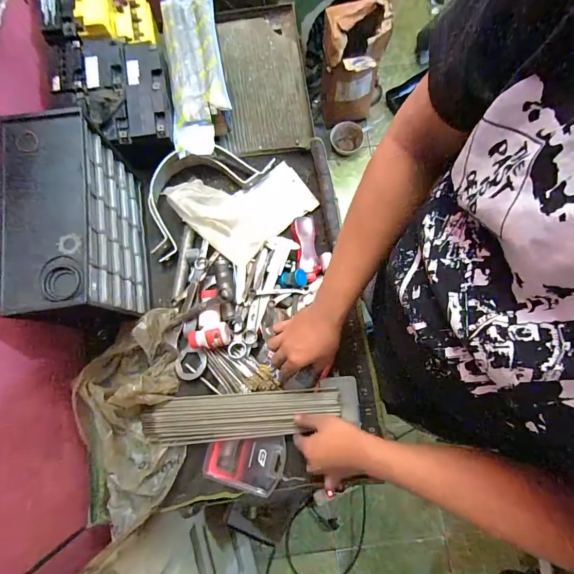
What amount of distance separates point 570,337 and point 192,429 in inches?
21.93

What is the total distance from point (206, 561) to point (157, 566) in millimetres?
297

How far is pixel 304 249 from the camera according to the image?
654mm

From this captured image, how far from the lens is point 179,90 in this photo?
0.693 m

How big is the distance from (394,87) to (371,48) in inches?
17.64

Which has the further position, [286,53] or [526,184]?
[286,53]

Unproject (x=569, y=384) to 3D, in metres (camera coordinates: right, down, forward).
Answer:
(0.174, 0.060, 0.210)

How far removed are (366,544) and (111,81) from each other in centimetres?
156.0

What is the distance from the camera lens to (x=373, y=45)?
1165 millimetres

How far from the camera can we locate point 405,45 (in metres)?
1.792

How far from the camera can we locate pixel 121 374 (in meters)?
0.633

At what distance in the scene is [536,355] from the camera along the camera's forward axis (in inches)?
9.07

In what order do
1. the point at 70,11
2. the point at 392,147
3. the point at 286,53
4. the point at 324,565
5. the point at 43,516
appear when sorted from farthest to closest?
the point at 324,565 > the point at 286,53 > the point at 70,11 > the point at 43,516 > the point at 392,147

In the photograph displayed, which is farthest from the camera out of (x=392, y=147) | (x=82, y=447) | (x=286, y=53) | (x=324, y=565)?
(x=324, y=565)

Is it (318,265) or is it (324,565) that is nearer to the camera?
(318,265)

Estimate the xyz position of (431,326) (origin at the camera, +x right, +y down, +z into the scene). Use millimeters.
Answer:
(140, 39, 335)

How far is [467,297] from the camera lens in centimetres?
29.9

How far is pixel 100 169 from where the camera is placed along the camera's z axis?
1.842 ft

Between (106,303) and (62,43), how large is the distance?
0.533 meters

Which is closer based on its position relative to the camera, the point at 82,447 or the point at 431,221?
the point at 431,221

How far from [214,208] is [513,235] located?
52.9 cm

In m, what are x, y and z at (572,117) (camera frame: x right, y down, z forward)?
(0.167, -0.099, 0.204)

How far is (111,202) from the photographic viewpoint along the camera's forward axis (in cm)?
58.6
